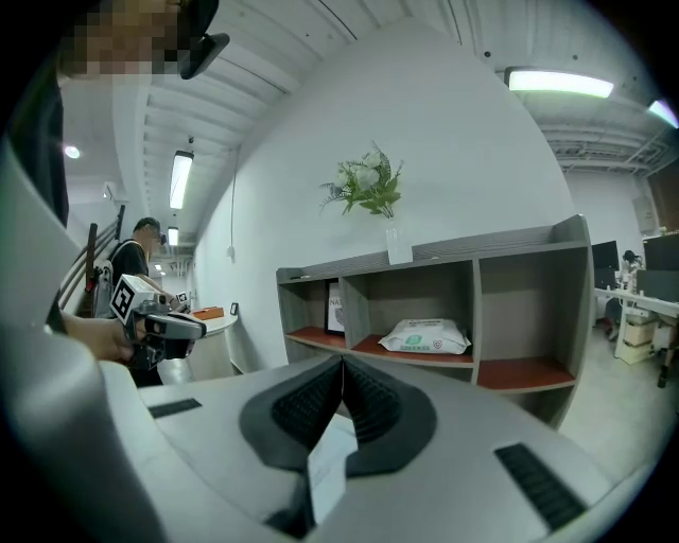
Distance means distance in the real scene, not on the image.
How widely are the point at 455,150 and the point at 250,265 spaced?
1255 mm

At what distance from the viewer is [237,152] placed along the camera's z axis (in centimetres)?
140.8

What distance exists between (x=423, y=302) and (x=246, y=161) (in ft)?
5.791

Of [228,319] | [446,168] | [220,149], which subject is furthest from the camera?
[220,149]

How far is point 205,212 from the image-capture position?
2369 millimetres

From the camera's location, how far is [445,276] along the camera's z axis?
38.9 cm

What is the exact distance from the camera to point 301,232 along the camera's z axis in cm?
72.2

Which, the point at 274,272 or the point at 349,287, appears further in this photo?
the point at 274,272

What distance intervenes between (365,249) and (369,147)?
38.9cm

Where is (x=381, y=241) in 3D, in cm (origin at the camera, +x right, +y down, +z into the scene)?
(12.7, -10.4, 49.7)

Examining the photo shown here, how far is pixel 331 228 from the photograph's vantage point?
0.615 m

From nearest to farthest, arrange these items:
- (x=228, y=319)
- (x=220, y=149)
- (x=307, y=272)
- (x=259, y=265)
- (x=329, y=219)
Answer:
(x=329, y=219), (x=307, y=272), (x=259, y=265), (x=228, y=319), (x=220, y=149)

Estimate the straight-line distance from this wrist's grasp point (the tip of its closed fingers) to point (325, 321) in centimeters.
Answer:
50.1

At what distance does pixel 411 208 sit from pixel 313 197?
1.420 ft

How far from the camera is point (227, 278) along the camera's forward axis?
56.13 inches

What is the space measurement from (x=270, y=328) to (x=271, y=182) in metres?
0.924

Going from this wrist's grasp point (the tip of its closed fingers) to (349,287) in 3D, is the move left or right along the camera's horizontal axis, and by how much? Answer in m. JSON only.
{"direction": "right", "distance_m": 0.030}

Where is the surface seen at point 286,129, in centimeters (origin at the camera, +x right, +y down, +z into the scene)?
(-35.9, -95.1, 81.7)

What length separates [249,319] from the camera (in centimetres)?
111.9

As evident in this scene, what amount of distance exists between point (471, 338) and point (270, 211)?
3.558 ft

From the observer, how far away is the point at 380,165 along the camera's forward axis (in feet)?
1.135

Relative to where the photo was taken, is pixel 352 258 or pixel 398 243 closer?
pixel 398 243

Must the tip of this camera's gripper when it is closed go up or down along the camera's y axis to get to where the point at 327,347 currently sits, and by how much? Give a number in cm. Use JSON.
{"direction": "down", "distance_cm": 17.4}

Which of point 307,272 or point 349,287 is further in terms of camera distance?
point 307,272

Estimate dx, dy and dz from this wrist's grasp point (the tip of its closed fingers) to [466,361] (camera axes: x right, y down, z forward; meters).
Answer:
(0.262, 0.126, 0.149)

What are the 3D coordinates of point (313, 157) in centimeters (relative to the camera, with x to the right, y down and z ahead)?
(-13.5, -56.3, 67.0)

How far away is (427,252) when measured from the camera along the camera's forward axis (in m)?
0.406
